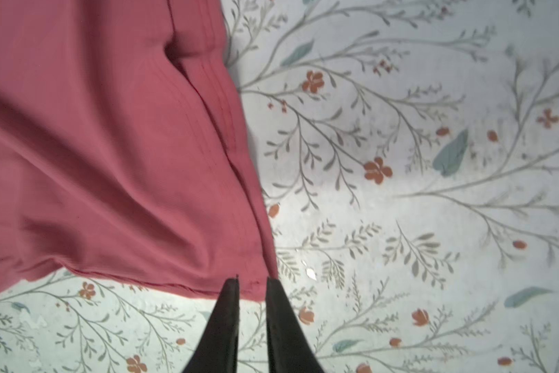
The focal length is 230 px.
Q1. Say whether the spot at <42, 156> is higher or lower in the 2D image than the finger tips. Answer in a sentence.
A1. The spot at <42, 156> is higher in the 2D image.

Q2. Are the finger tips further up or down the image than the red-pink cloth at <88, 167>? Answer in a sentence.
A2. In the image, the finger tips appear further down.

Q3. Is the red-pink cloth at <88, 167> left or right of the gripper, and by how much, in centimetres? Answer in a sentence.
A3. I need to move sideways to line up with the red-pink cloth at <88, 167>, and the move is 13.6 cm to the left.

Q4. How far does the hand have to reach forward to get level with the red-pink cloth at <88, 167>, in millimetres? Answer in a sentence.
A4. Measured along the approach axis, the fingertips are short of the red-pink cloth at <88, 167> by 111 mm.

